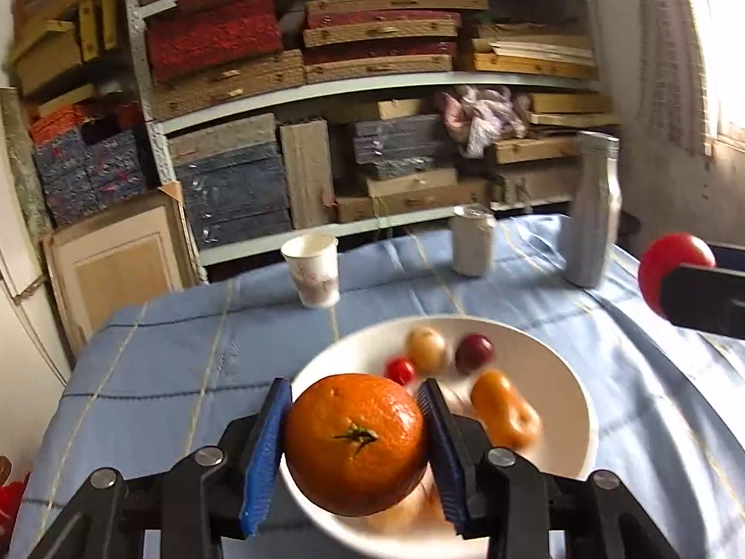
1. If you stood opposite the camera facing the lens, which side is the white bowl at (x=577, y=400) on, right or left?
left
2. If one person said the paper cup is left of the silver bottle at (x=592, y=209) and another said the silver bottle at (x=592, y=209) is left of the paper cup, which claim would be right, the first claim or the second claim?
the first claim
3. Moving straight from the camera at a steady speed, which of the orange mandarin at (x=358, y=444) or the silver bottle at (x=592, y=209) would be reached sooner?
the orange mandarin
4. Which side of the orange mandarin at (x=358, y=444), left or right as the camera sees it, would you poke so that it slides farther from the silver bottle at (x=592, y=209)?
right
